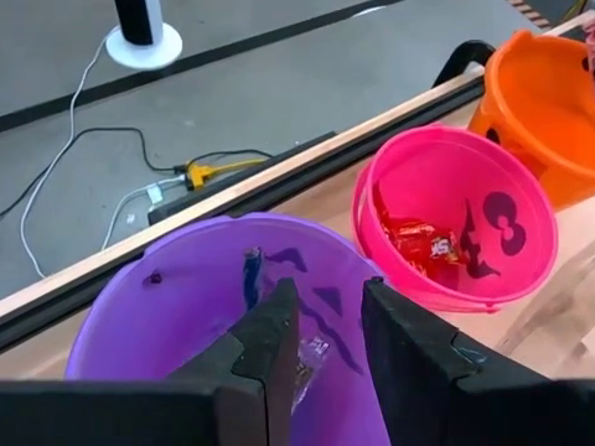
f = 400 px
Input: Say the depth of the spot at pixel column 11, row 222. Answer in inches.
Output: 47.1 inches
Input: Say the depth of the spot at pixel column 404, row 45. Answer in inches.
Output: 73.6 inches
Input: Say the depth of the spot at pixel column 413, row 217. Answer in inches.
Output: 15.5 inches
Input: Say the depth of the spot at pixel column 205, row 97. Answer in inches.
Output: 60.8 inches
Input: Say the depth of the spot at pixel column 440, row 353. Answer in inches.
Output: 2.6 inches
